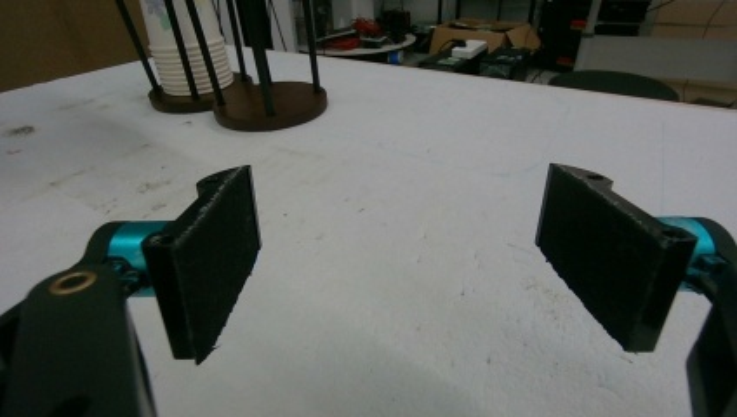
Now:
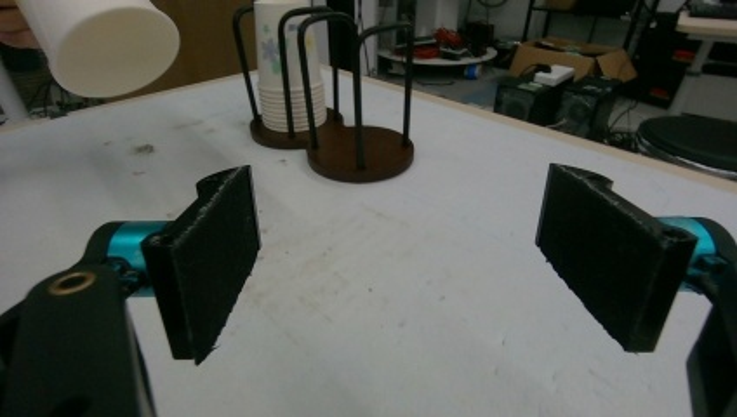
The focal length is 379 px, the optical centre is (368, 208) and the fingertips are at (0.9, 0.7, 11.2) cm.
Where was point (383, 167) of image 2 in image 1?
[294, 111]
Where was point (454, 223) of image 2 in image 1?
[371, 149]
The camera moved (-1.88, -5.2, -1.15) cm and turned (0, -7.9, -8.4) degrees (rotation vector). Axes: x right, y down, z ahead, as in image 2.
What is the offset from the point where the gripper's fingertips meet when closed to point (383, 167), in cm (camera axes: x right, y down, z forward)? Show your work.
Same point in image 1: (294, 111)
Lens distortion: small
Without the rotation = (294, 111) rotated by (0, 7.9, 8.4) degrees = (362, 107)
Disparity in y = 107 - 167 = -60 px
Pixels from centre = 107 - 208 = -101 px
Depth = (focal length * move down - pixels from centre * move ahead) / disparity = (379 * (-5.2) - (-101) * (-1.15)) / (-60) = (-1970.8 - 116.15) / (-60) = -2086.95 / (-60) = 34.8 cm
Right of the camera = (x - centre x) * depth / focal length = (383 - 368) * 34.8 / 379 = 1.4 cm
Down from the camera = (y - centre y) * depth / focal length = (167 - 208) * 34.8 / 379 = -3.8 cm
From the fingertips = (right, down, depth) - fingertips = (1.4, -3.8, 34.8) - (0.9, 0.7, 11.2) = (0.5, -4.5, 23.6) cm
Between the fingers? no
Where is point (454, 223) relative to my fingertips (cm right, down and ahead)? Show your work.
Same point in image 1: (371, 149)
Lens distortion: small
Without the rotation = (371, 149) rotated by (0, 7.9, 8.4) degrees = (432, 153)
Disparity in y = 153 - 223 = -70 px
Pixels from centre = 153 - 208 = -55 px
Depth = (focal length * move down - pixels from centre * move ahead) / disparity = (379 * (-5.2) - (-55) * (-1.15)) / (-70) = (-1970.8 - 63.25) / (-70) = -2034.05 / (-70) = 29.1 cm
Right of the camera = (x - centre x) * depth / focal length = (454 - 368) * 29.1 / 379 = 6.6 cm
Down from the camera = (y - centre y) * depth / focal length = (223 - 208) * 29.1 / 379 = 1.2 cm
From the fingertips = (right, down, depth) - fingertips = (6.6, 1.2, 29.1) - (0.9, 0.7, 11.2) = (5.7, 0.5, 17.9) cm
Between the fingers? no
